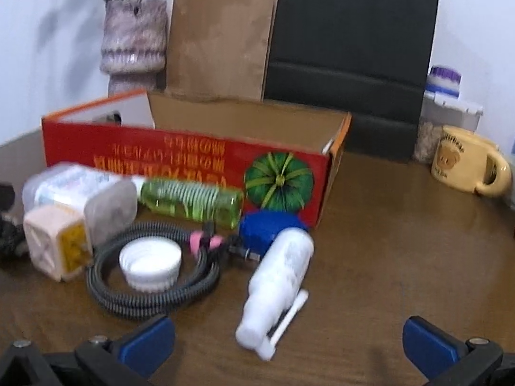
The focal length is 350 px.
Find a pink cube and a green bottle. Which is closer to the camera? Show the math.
Pink cube: pixel (57, 242), depth ≈ 18.7 cm
Green bottle: pixel (194, 199), depth ≈ 28.1 cm
Compare the depths: 18.7 < 28.1
Closer: pink cube
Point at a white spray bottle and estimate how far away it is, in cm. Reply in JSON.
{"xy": [277, 277], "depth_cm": 20.1}
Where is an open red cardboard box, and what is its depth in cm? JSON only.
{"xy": [194, 159], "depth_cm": 29.6}
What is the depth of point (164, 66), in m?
0.603
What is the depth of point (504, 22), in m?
0.497
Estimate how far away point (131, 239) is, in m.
0.233
